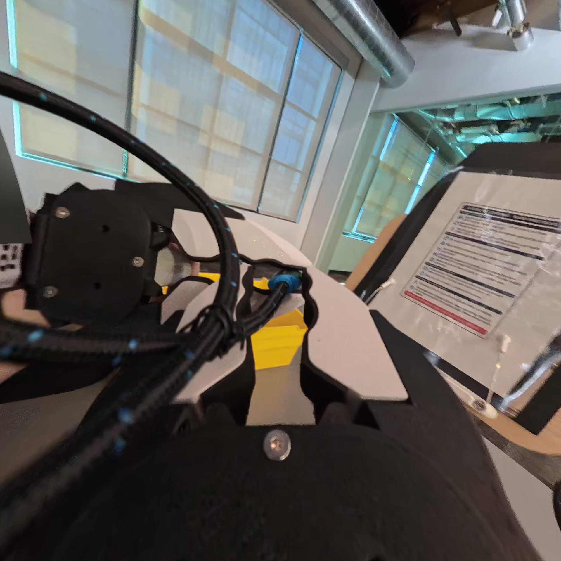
the laminated sheet at <473, 273> depth from viewpoint (m):
0.34
lens-to-yellow bin at <276, 346> distance (m):
0.41
the HDMI plug at <284, 282> vs point <33, 112> farther:
point <33, 112>
